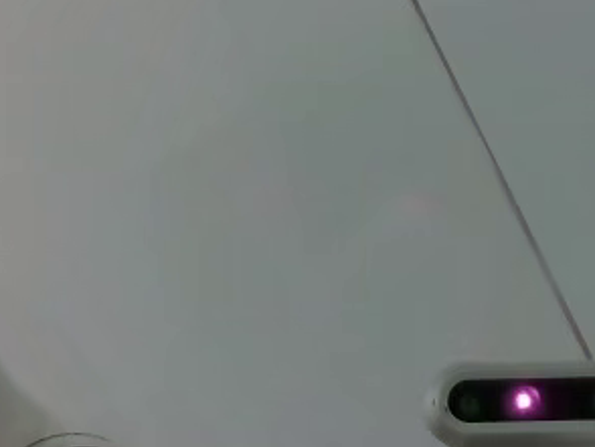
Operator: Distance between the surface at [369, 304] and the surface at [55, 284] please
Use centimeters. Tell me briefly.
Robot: Around 22.5 centimetres.
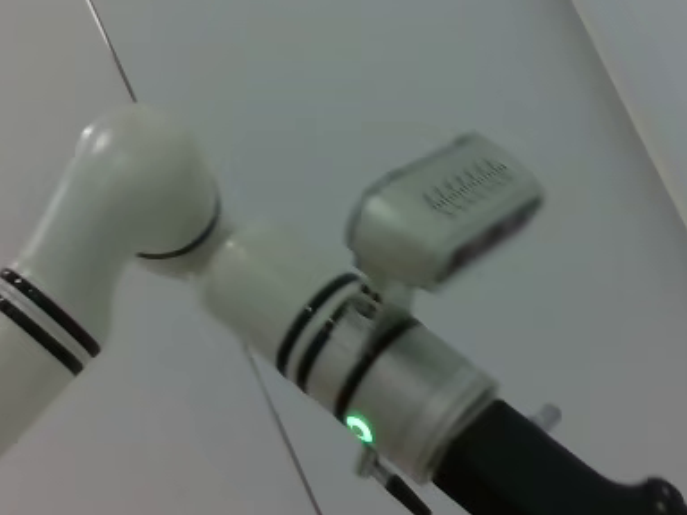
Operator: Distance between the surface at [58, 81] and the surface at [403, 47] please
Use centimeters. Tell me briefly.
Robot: Around 29.1 centimetres.
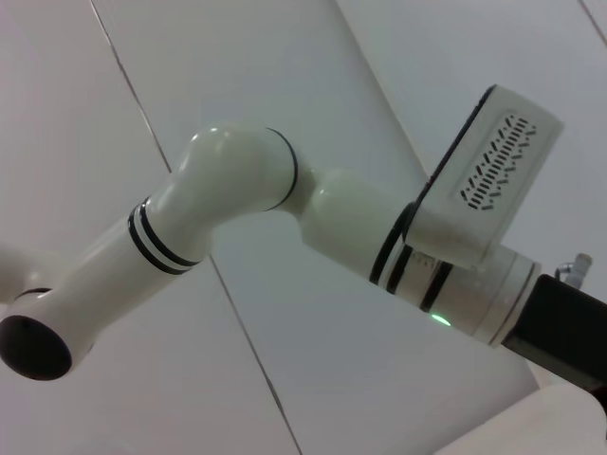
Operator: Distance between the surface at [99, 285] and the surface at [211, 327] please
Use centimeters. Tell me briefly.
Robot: Around 45.6 centimetres.
